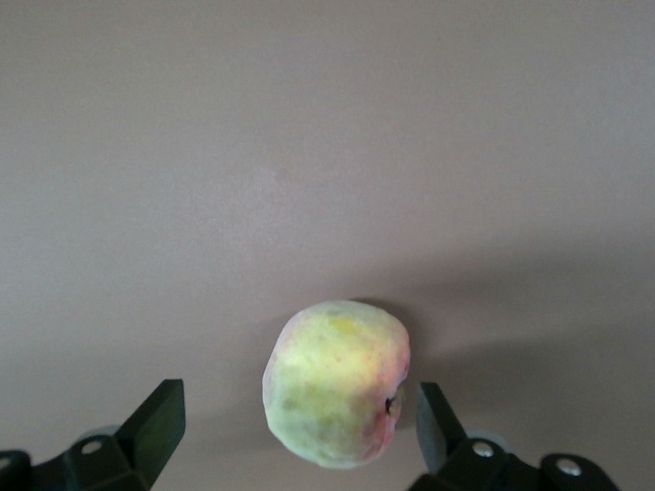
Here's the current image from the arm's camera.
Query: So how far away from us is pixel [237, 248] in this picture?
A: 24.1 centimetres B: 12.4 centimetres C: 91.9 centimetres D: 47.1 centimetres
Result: A: 24.1 centimetres
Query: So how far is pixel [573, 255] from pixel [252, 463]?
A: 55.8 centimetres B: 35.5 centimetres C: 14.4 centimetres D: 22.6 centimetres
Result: D: 22.6 centimetres
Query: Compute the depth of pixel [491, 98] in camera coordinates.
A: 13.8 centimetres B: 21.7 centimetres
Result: B: 21.7 centimetres
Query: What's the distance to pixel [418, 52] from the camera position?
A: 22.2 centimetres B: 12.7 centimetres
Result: A: 22.2 centimetres
